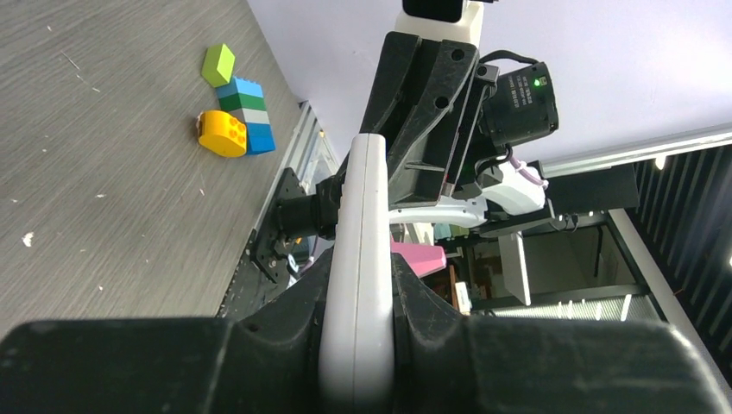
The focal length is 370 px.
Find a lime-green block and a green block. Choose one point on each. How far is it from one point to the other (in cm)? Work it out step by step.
Lime-green block: pixel (217, 69), depth ~ 46.3 cm
Green block: pixel (232, 103), depth ~ 48.7 cm
Offset across the image ~ 3.7 cm
Depth offset = 48.7 - 46.3 = 2.4 cm
Distance = sqrt(offset across the image**2 + depth offset**2) = sqrt(3.7**2 + 2.4**2) = 4.4 cm
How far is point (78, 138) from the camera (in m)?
0.302
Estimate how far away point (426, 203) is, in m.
0.240
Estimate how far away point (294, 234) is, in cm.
55.9
